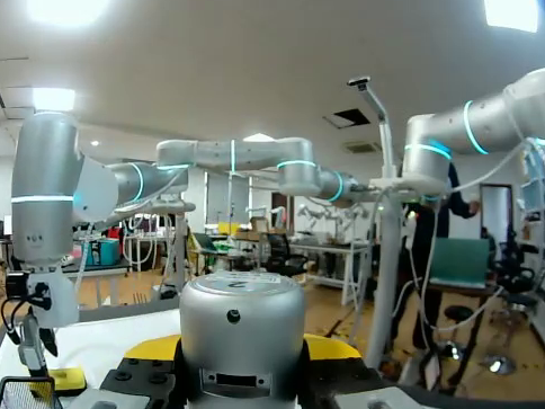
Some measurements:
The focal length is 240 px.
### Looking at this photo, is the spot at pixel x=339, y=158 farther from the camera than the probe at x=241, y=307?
Yep

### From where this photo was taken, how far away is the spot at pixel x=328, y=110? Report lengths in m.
3.138m

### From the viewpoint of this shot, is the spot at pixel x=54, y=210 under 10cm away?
Nope

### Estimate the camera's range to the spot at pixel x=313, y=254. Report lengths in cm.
416.7cm

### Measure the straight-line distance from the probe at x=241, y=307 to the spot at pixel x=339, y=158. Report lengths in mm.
5151mm

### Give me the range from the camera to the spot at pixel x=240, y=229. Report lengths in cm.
488.1cm

